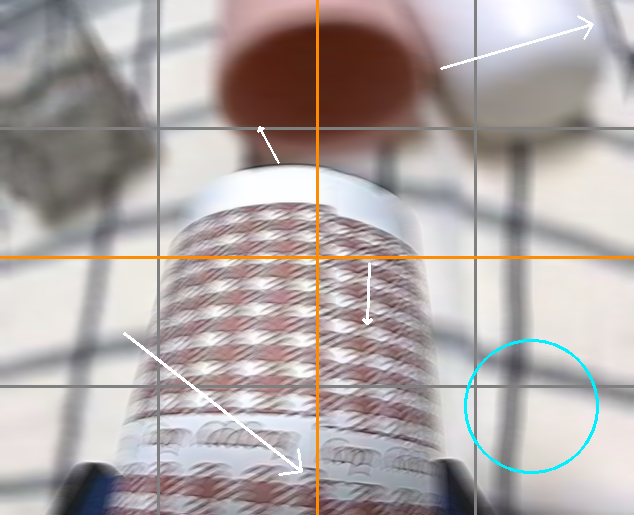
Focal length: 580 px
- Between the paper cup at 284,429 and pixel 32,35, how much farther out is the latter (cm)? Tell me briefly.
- Approximately 14.2 centimeters.
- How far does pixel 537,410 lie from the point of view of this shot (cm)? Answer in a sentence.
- Pixel 537,410 sits about 18.0 centimeters away.
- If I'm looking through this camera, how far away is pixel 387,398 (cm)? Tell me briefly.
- Depth: 9.2 centimeters.
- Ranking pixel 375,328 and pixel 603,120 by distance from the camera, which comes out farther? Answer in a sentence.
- The more distant is pixel 603,120.
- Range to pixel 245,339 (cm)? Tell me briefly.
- 9.2 centimeters or so.
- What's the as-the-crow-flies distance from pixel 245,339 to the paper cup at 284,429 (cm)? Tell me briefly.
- Approximately 1.7 centimeters.
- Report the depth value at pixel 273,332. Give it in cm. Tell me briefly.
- Approximately 9.2 centimeters.
